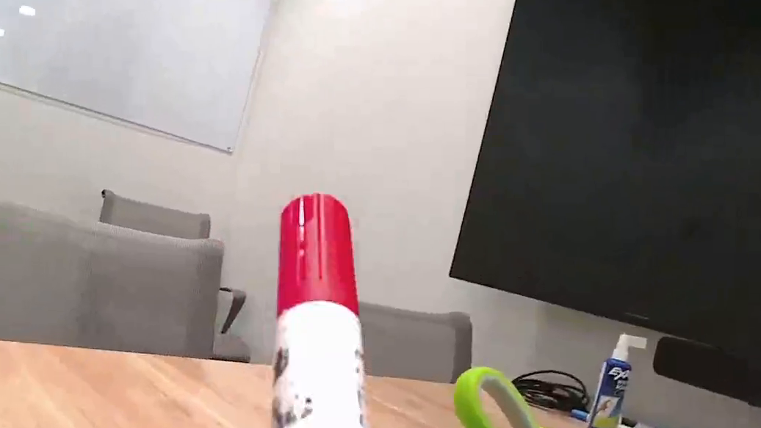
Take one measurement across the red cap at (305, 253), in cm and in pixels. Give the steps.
Real size ≈ 1.6 cm
Opposite edges: (280, 254), (353, 252)
Apparent size = sqrt((353 - 280)^2 + (254 - 252)^2) = 73 px
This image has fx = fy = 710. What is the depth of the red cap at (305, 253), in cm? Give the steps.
Distance = focal length * real size / apparent size = 710 * 1.6 / 73 = 15.6 cm
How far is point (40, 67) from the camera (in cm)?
241.0
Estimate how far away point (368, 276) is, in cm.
216.3
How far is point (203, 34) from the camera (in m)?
2.729
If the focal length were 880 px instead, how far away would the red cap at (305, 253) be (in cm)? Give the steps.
Distance = focal length * real size / apparent size = 880 * 1.6 / 73 = 19.3 cm
